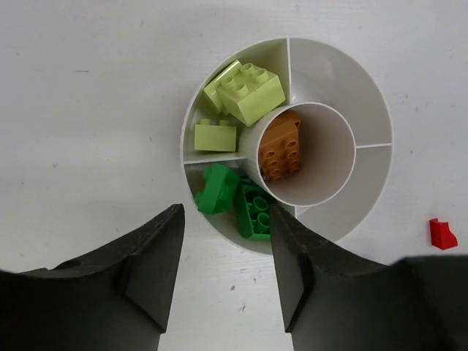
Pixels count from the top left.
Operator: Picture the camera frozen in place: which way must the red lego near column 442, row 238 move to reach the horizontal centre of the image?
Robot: Left.
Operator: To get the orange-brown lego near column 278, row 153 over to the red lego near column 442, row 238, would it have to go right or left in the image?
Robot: Right.
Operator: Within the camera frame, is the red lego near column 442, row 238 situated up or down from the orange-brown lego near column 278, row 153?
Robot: Down.
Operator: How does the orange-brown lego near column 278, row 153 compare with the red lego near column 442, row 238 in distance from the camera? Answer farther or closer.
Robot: Closer.
